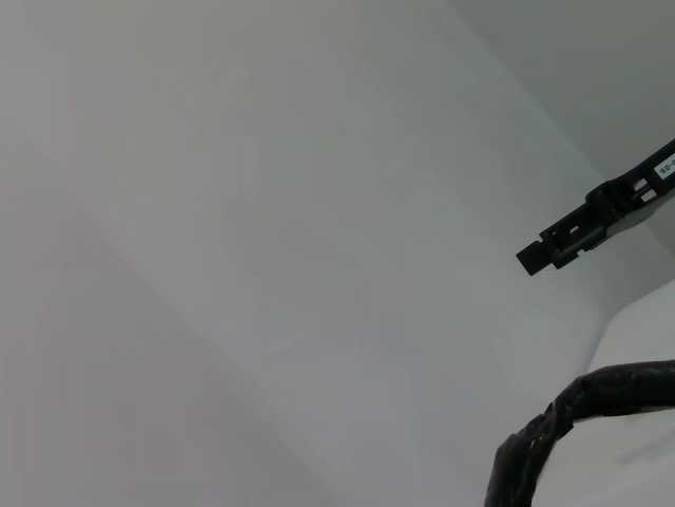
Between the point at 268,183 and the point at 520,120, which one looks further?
the point at 520,120

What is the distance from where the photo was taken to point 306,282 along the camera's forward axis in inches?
18.38

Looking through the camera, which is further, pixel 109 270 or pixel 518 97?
pixel 518 97

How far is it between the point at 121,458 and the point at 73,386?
4.6 centimetres

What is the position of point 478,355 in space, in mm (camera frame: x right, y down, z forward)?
(124, 83, 541)

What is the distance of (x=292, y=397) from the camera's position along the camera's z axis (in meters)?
0.422

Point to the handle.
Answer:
[570, 413]

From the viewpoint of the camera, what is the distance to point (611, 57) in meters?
0.714

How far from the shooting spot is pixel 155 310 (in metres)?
0.391

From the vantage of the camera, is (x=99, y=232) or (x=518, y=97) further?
(x=518, y=97)

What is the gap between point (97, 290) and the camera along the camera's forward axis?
1.233 ft

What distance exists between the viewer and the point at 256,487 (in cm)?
37.8

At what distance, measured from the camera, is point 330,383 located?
1.461ft

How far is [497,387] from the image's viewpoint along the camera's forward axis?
1.771 ft

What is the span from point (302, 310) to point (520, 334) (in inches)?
9.14

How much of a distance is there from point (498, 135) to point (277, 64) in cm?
27.1

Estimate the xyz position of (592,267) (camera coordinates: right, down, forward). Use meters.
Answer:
(0.275, 0.012, 0.681)

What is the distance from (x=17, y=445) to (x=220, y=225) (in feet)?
0.613
